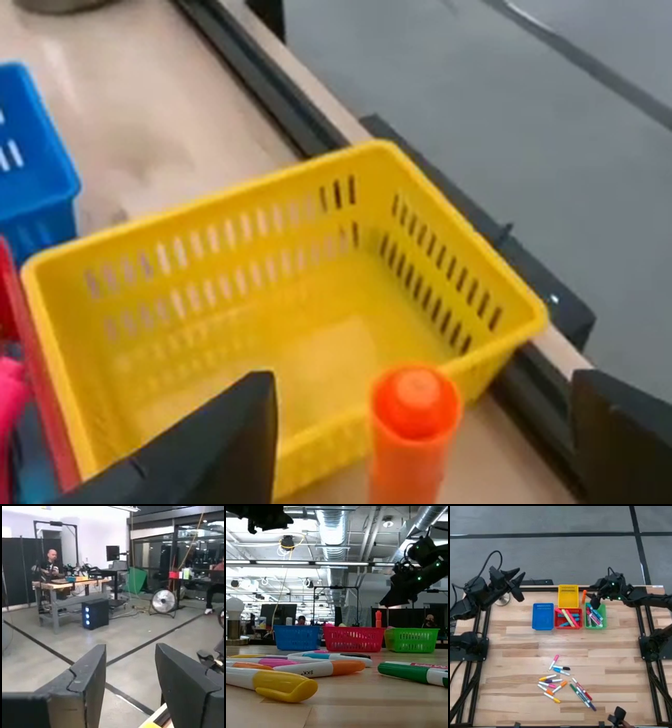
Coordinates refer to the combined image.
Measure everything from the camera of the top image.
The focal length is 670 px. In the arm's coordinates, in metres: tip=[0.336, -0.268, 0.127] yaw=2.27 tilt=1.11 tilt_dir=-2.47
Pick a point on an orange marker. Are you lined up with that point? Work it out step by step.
Orange marker: at (403, 492)
Spot straight below the gripper: (406, 469)
Offset right in the picture ≈ 0.002 m
Offset up in the picture ≈ 0.005 m, after correcting for the viewing angle (in raw pixels, the point is below the landing spot)
Picture right, in the arm's axes = (cos(yaw), sin(yaw)) = (cos(2.27), sin(2.27)) = (-0.644, 0.765)
Picture up, in the arm's axes = (-sin(yaw), cos(yaw)) = (-0.765, -0.644)
Move = offset right * picture right + offset up * picture up = 0.002 * (-0.644, 0.765) + 0.005 * (-0.765, -0.644) = (-0.005, -0.002) m
Target = tip + move = (0.336, -0.268) + (-0.005, -0.002) = (0.331, -0.270) m
Length of the move = sqrt((-0.005)^2 + (-0.002)^2) = 0.005 m
Lined up (within 0.02 m)? 0.005 < 0.02, so yes
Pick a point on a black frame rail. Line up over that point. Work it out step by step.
Black frame rail: at (272, 86)
Spot straight below the gripper: (406, 469)
Offset right in the picture ≈ -0.054 m
Offset up in the picture ≈ 0.285 m
Picture right, in the arm's axes = (cos(yaw), sin(yaw)) = (cos(2.27), sin(2.27)) = (-0.644, 0.765)
Picture up, in the arm's axes = (-sin(yaw), cos(yaw)) = (-0.765, -0.644)
Move = offset right * picture right + offset up * picture up = -0.054 * (-0.644, 0.765) + 0.285 * (-0.765, -0.644) = (-0.183, -0.225) m
Target = tip + move = (0.336, -0.268) + (-0.183, -0.225) = (0.153, -0.493) m
Length of the move = sqrt((-0.183)^2 + (-0.225)^2) = 0.290 m
Lined up before the move (within 0.02 m)? 0.290 >= 0.02, so no
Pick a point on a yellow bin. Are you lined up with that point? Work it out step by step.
Yellow bin: at (276, 318)
Spot straight below the gripper: (406, 469)
Offset right in the picture ≈ -0.038 m
Offset up in the picture ≈ 0.124 m
Picture right, in the arm's axes = (cos(yaw), sin(yaw)) = (cos(2.27), sin(2.27)) = (-0.644, 0.765)
Picture up, in the arm's axes = (-sin(yaw), cos(yaw)) = (-0.765, -0.644)
Move = offset right * picture right + offset up * picture up = -0.038 * (-0.644, 0.765) + 0.124 * (-0.765, -0.644) = (-0.070, -0.109) m
Target = tip + move = (0.336, -0.268) + (-0.070, -0.109) = (0.266, -0.377) m
Length of the move = sqrt((-0.070)^2 + (-0.109)^2) = 0.130 m
Lined up (within 0.02 m)? 0.130 >= 0.02, so no
